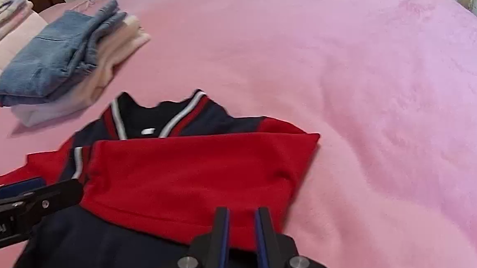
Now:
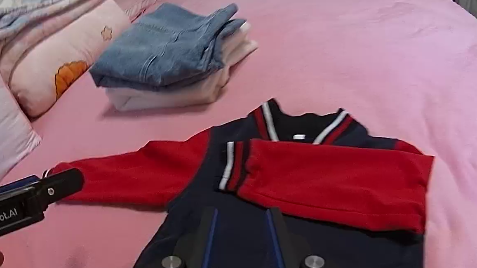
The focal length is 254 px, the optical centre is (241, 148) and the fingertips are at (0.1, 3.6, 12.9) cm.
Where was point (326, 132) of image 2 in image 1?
[175, 122]
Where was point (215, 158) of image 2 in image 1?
[71, 165]
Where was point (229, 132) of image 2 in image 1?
[86, 136]
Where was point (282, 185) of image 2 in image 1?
[120, 190]
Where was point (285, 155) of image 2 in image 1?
[126, 155]
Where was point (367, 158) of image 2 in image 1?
[214, 147]
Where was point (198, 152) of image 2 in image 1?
[61, 161]
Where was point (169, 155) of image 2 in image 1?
[39, 167]
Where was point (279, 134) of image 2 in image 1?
[128, 131]
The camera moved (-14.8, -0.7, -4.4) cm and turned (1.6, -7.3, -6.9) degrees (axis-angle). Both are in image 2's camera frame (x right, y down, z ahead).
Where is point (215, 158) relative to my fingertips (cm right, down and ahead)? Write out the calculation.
Same point in image 1: (71, 165)
Lens distortion: too large to triangulate
Depth by eye ~ 34.2 cm
Right of the camera ~ -3.7 cm
Down from the camera ~ 1.3 cm
From the fingertips = (right, down, depth) - fingertips = (-3.7, 1.3, 34.2) - (0.1, 3.6, 12.9) = (-3.8, -2.3, 21.3) cm
Between the fingers? no
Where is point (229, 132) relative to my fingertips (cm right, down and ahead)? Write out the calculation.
Same point in image 1: (86, 136)
Lens distortion: too large to triangulate
Depth by eye ~ 36.0 cm
Right of the camera = (x - centre x) * depth / focal length = (229 - 241) * 36.0 / 254 = -1.7 cm
Down from the camera = (y - centre y) * depth / focal length = (132 - 148) * 36.0 / 254 = -2.3 cm
From the fingertips = (right, down, depth) - fingertips = (-1.7, -2.3, 36.0) - (0.1, 3.6, 12.9) = (-1.8, -5.9, 23.1) cm
Between the fingers? no
